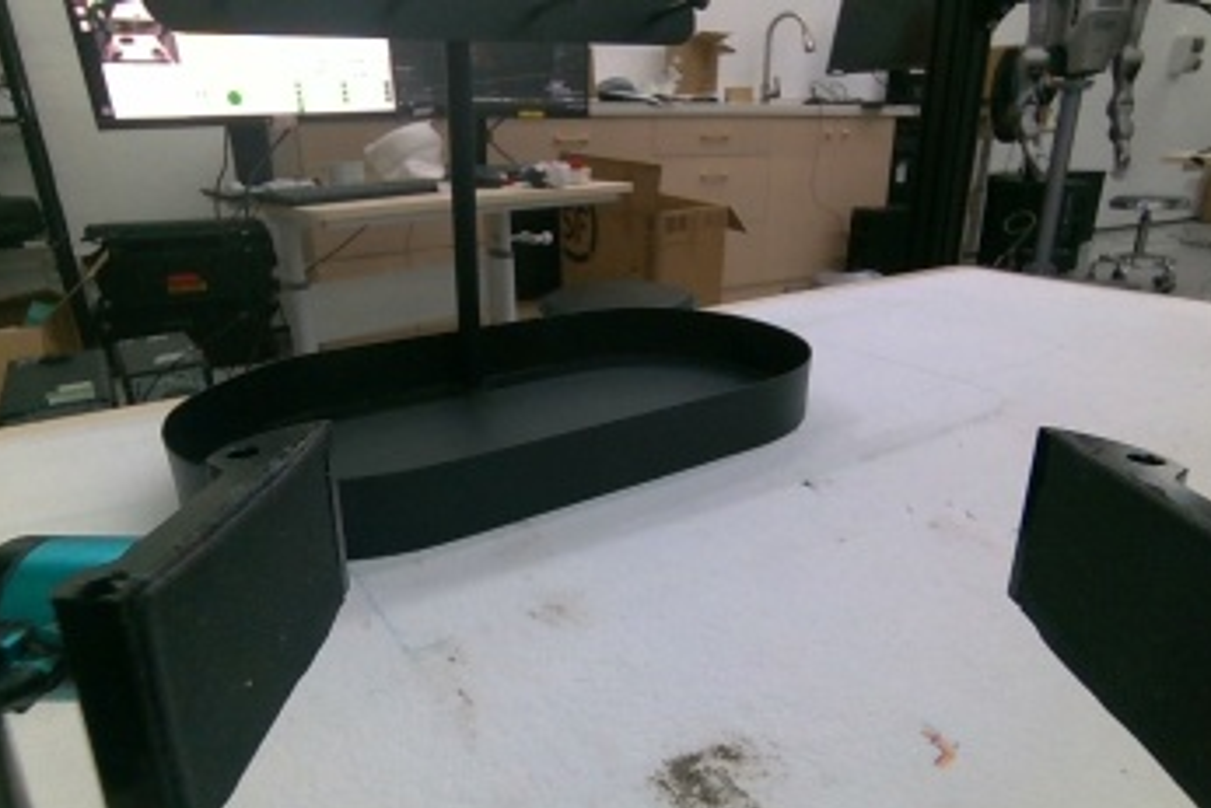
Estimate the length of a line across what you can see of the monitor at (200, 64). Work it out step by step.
True size: about 59.4 cm
Edges: (82, 64), (390, 64)
Size in the image = 390 - 82 = 308 px
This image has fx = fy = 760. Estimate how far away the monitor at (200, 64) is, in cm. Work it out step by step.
Distance from the camera = focal length * true size / size in the image = 760 * 59.4 / 308 = 146.6 cm
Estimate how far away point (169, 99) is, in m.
1.463
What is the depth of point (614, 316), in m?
0.458
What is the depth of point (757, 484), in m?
0.308
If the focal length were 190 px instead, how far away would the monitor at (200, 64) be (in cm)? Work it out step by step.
Distance from the camera = focal length * true size / size in the image = 190 * 59.4 / 308 = 36.6 cm
